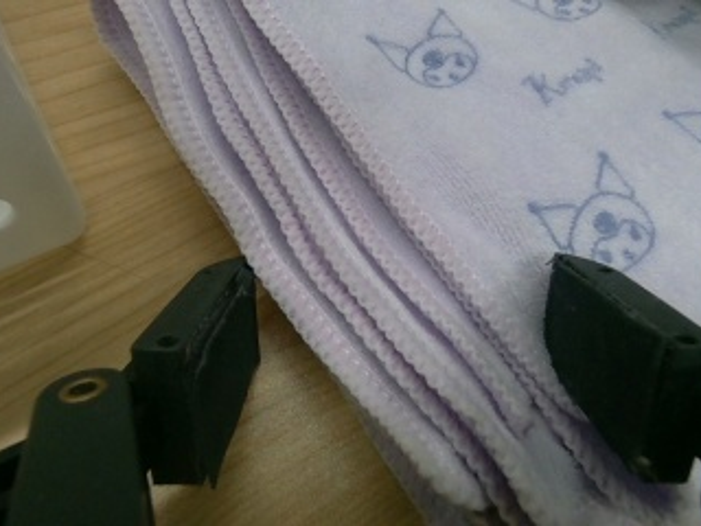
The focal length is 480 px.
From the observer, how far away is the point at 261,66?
0.365ft

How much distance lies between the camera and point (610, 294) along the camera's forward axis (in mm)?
74

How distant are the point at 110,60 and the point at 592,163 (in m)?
0.13

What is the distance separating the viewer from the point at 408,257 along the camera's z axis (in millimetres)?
87

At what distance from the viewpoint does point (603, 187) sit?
3.82 inches

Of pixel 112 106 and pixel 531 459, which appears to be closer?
pixel 531 459

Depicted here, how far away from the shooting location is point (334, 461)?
0.10m

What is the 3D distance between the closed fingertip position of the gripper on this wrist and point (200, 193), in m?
0.06

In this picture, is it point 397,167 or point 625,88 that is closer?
point 397,167

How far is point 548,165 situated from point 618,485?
60 millimetres

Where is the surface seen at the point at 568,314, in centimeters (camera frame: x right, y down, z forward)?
(3.7, 0.9, 8.1)

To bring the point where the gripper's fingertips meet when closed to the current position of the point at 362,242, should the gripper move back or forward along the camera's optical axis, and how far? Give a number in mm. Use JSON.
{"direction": "back", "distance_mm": 20}

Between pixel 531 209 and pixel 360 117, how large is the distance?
1.51 inches

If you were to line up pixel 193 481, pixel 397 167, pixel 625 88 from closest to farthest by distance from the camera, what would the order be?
pixel 193 481
pixel 397 167
pixel 625 88

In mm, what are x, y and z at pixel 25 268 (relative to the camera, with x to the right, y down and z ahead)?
(-74, 1, 108)

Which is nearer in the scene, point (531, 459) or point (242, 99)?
point (531, 459)

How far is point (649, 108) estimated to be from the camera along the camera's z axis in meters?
0.11

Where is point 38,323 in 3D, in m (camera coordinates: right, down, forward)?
(-0.068, 0.013, 0.103)

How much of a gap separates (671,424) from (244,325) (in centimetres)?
6.7

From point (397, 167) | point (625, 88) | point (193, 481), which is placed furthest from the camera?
point (625, 88)

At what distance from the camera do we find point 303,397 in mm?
103

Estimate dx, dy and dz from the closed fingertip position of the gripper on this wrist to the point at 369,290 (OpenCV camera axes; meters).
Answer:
(-0.007, -0.003, -0.028)

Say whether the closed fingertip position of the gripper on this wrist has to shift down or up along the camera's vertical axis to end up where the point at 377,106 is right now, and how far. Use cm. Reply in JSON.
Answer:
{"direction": "up", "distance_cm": 4.0}

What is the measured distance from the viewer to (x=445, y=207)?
3.58 inches

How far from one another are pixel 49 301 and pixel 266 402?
0.175 feet

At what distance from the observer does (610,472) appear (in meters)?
0.08

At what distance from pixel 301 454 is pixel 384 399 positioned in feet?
0.09
